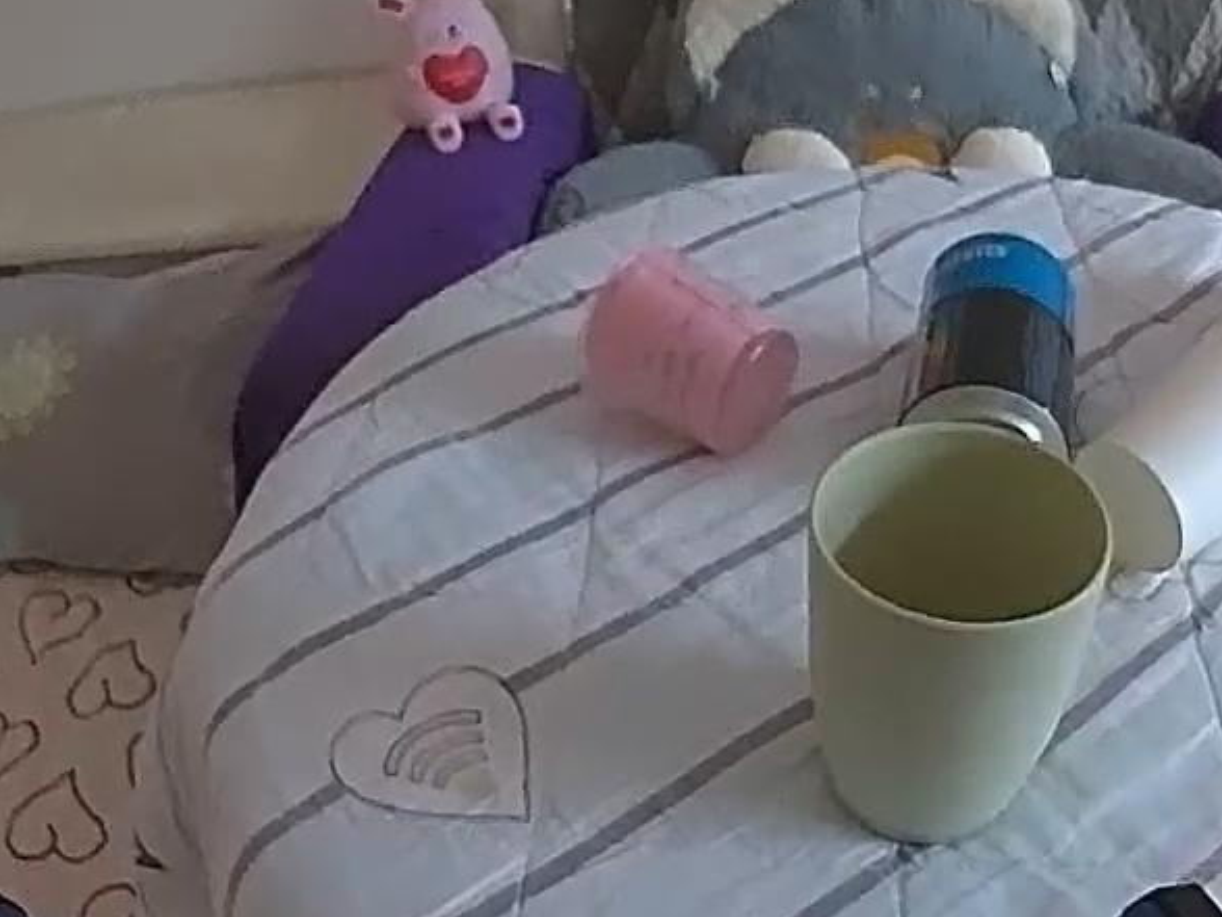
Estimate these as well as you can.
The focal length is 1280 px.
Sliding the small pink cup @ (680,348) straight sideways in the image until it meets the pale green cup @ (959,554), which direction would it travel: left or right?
Right.
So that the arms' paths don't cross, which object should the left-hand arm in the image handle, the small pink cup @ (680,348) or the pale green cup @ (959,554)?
The small pink cup.
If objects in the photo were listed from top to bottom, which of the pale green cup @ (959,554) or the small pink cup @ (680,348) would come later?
The pale green cup.
